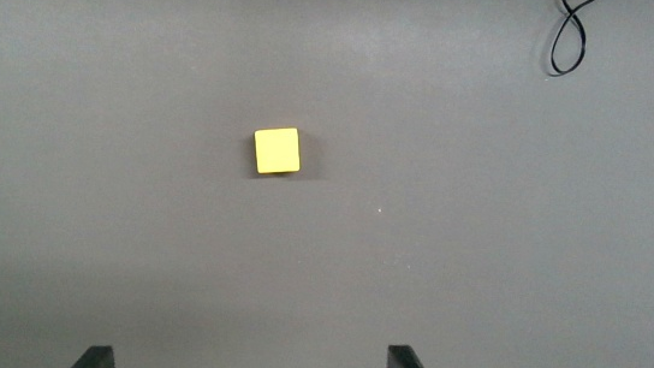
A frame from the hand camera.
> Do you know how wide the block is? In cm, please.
~5.1 centimeters.
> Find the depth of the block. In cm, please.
~54.8 centimeters.
